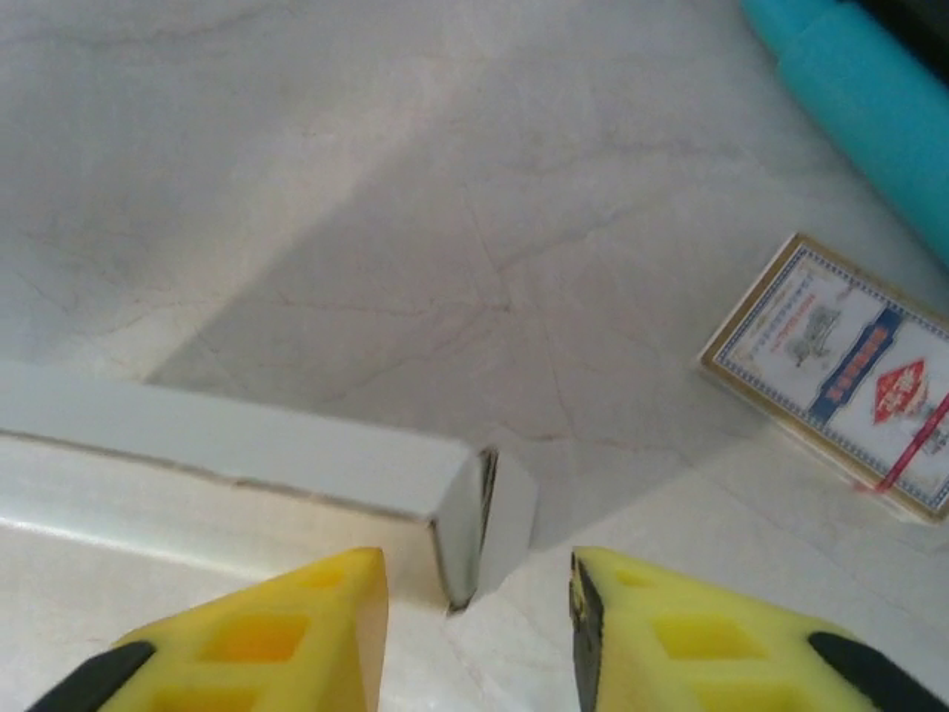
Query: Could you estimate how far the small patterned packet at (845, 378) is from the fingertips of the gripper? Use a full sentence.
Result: The gap from the gripper tips to the small patterned packet at (845, 378) is around 6.4 inches.
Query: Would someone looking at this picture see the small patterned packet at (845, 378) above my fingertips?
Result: Yes.
